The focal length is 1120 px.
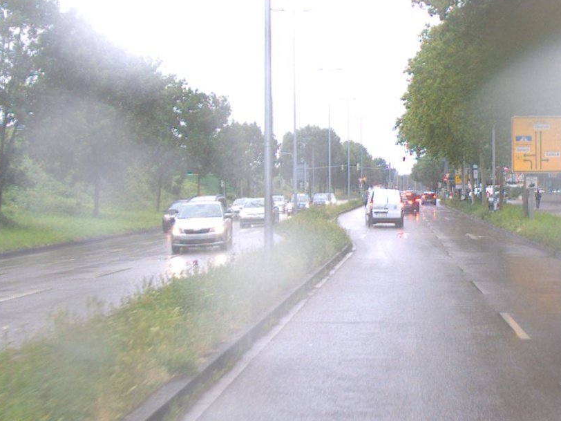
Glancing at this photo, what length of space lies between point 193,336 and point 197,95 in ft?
221

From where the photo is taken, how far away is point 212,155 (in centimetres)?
7833

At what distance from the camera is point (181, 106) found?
75998mm

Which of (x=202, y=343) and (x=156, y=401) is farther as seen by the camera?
(x=202, y=343)

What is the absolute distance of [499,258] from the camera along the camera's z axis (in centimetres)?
5448

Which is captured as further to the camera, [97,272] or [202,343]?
[97,272]

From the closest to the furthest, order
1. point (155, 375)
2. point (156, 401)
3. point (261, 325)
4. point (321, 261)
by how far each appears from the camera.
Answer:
point (156, 401)
point (155, 375)
point (261, 325)
point (321, 261)

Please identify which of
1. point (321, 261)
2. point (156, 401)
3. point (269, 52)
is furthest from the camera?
point (321, 261)

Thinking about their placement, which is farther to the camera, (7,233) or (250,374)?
(7,233)

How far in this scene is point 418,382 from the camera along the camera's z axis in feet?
29.8

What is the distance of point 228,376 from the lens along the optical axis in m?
9.58

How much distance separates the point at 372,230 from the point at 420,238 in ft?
8.02

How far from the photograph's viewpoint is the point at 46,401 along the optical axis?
593 cm

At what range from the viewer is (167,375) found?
854 centimetres

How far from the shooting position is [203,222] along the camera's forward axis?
3500 cm

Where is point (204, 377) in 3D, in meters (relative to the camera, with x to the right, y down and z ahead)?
(-0.59, 1.26, 9.03)

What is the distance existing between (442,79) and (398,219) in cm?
1105

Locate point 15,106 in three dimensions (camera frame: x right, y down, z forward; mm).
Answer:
(-10176, -3846, 45098)

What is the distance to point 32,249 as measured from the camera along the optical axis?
128ft

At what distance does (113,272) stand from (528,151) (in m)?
34.0

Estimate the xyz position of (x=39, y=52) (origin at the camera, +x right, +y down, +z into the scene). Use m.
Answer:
(-10.05, -6.38, 48.85)

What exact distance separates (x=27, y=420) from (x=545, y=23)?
28.6 meters

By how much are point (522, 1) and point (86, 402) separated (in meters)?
29.3
